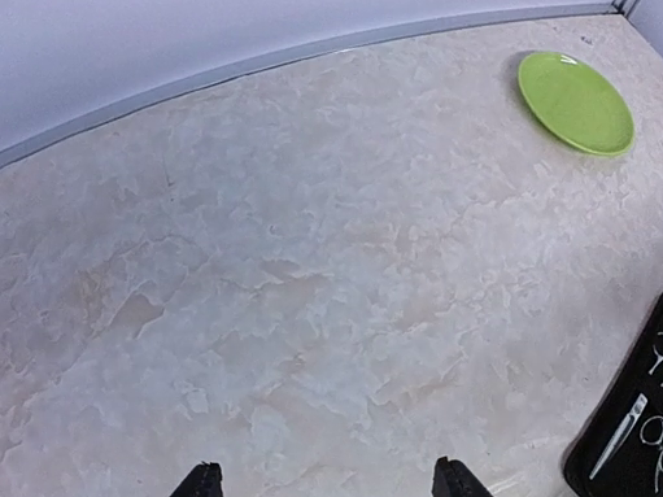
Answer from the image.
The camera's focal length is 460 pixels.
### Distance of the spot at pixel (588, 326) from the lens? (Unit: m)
That's 0.339 meters.

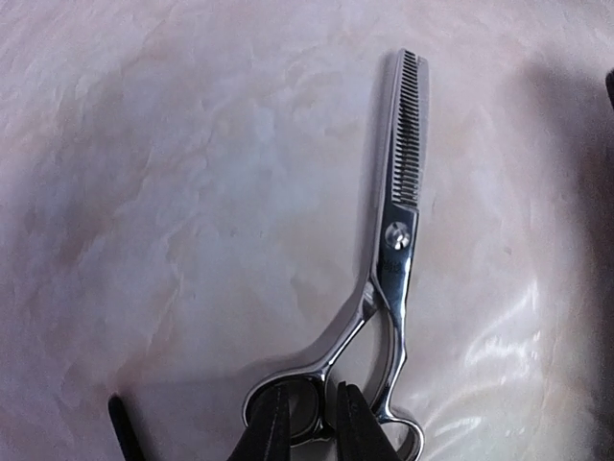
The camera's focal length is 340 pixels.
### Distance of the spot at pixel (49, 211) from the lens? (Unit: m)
That's 0.111 meters.

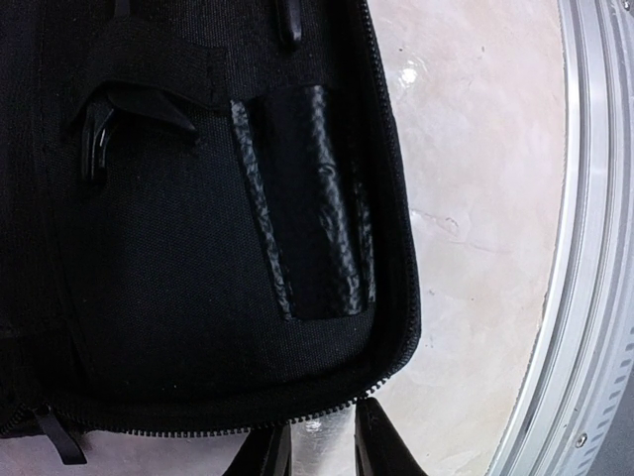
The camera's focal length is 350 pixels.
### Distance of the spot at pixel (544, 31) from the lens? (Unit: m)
That's 0.113 meters.

